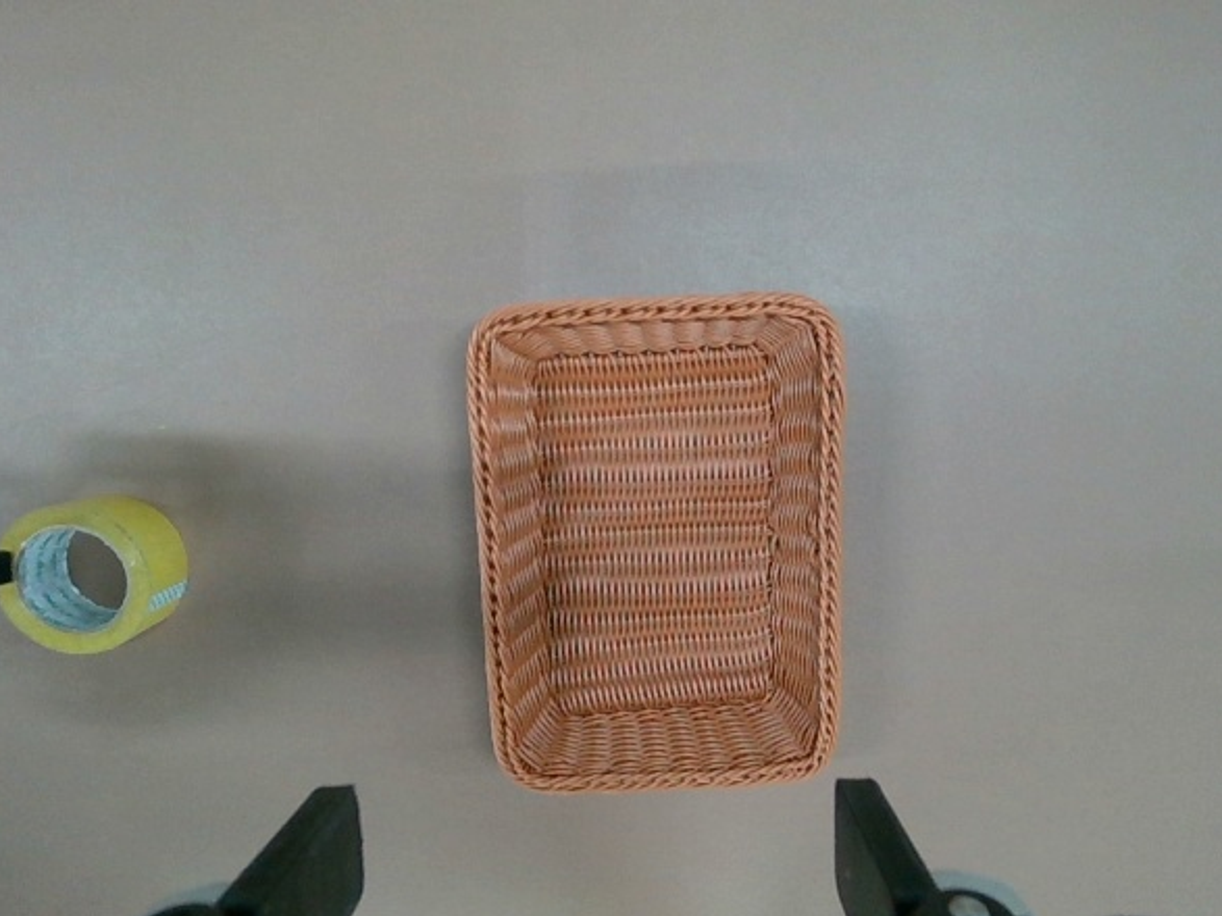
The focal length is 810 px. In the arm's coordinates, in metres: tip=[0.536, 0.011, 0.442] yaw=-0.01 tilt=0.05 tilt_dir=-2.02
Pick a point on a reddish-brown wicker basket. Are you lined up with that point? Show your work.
Reddish-brown wicker basket: pixel (658, 538)
Where the gripper would land: (644, 487)
Gap right in the picture ≈ 0.010 m
Gap up in the picture ≈ -0.038 m
Picture right, in the arm's axes = (cos(yaw), sin(yaw)) = (cos(-0.01), sin(-0.01)) = (1.000, -0.010)
Picture up, in the arm's axes = (-sin(yaw), cos(yaw)) = (0.010, 1.000)
Move = gap right · picture right + gap up · picture up = 0.010 · (1.000, -0.010) + (-0.038) · (0.010, 1.000) = (0.010, -0.038) m
Target = tip + move = (0.536, 0.011) + (0.010, -0.038) = (0.546, -0.027) m
Distance to move = √(0.010² + (-0.038)²) = 0.039 m
Lined up (within 0.02 m)? 0.039 ≥ 0.02, so no
